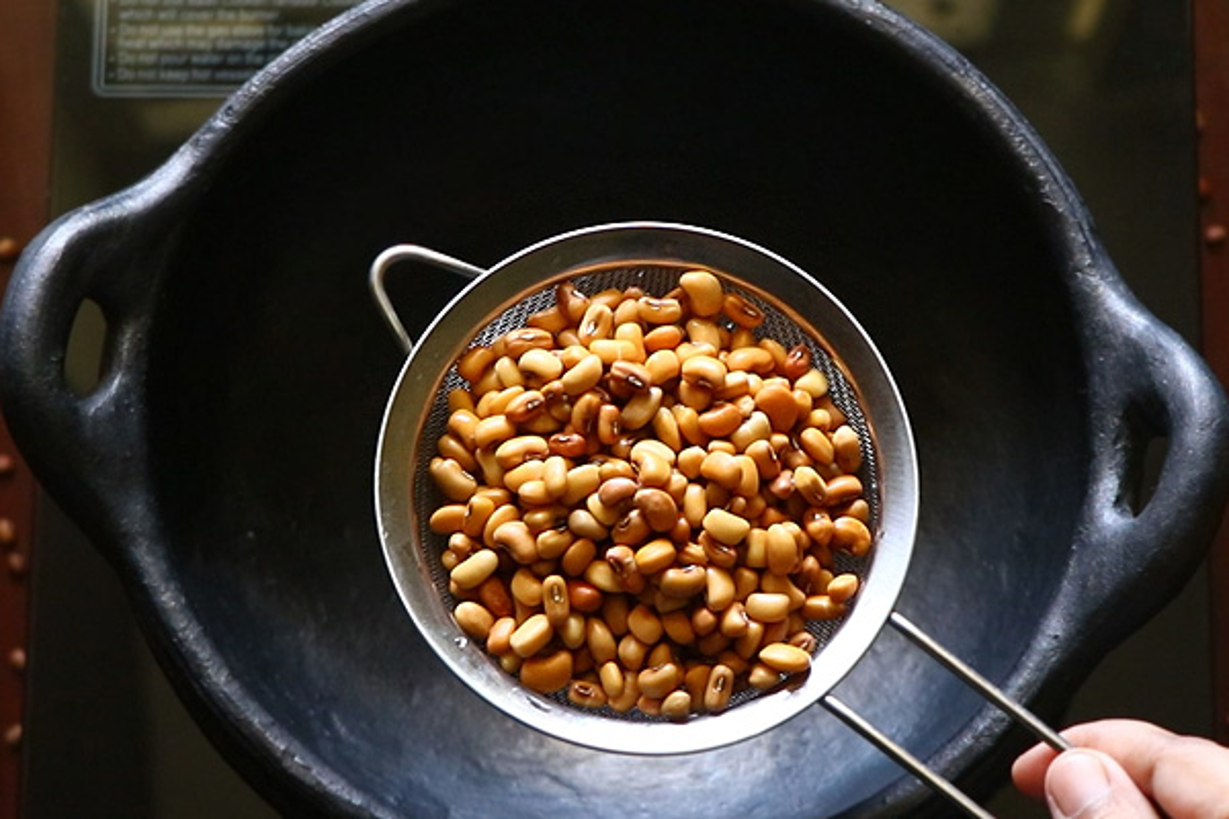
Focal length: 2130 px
1. Tell me if the strainer mesh would slide into a 0.2 m opening without touching the sides. (Y/N)
Y.
2. Estimate the distance between the camera and the strainer mesh. [metres] Leave out the unit.
0.57
3. Edge to edge, how wide is the pile of beans in metres? Leave out the unit.
0.11
4. Estimate the distance between the camera and the pile of beans. [metres] Leave out the unit.
0.51
